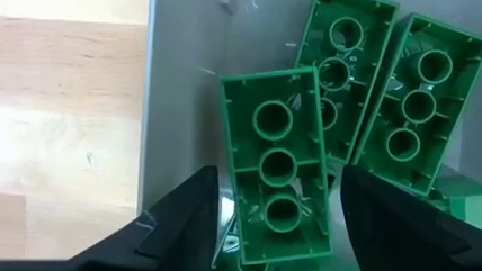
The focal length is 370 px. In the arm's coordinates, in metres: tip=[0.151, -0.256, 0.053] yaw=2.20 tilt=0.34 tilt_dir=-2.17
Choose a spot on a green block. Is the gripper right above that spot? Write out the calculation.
Green block: pixel (276, 165)
Spot straight below the gripper: (289, 183)
Offset right in the image ~ -0.004 m
Offset up in the image ~ 0.007 m
Image right, in the arm's axes = (cos(yaw), sin(yaw)) = (cos(2.20), sin(2.20)) = (-0.589, 0.808)
Image up, in the arm's axes = (-sin(yaw), cos(yaw)) = (-0.808, -0.589)
Move = offset right * image right + offset up * image up = -0.004 * (-0.589, 0.808) + 0.007 * (-0.808, -0.589) = (-0.003, -0.007) m
Goal = tip + move = (0.151, -0.256) + (-0.003, -0.007) = (0.148, -0.263) m
Distance to move = sqrt((-0.003)**2 + (-0.007)**2) = 0.008 m
Lined up (within 0.02 m)? 0.008 < 0.02, so yes
